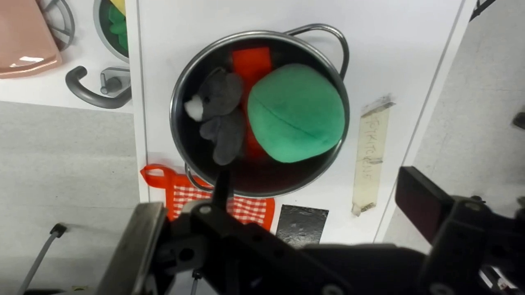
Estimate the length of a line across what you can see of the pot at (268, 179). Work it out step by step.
True size ≈ 11.6 cm
Opposite edges: (253, 31), (272, 196)
Size in the image = √((272 − 253)² + (196 − 31)²) = 166 px
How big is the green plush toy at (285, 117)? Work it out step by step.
True size ≈ 5.9 cm
Opposite edges: (253, 134), (337, 92)
Size in the image = √((337 − 253)² + (134 − 92)²) = 94 px
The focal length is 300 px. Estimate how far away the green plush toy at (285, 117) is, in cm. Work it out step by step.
Depth = focal length × true size / size in the image = 300 × 5.9 / 94 = 18.8 cm
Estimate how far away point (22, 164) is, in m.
1.263
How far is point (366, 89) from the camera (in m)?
0.246
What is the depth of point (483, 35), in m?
1.016
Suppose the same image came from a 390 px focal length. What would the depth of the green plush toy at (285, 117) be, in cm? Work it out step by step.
Depth = focal length × true size / size in the image = 390 × 5.9 / 94 = 24.5 cm
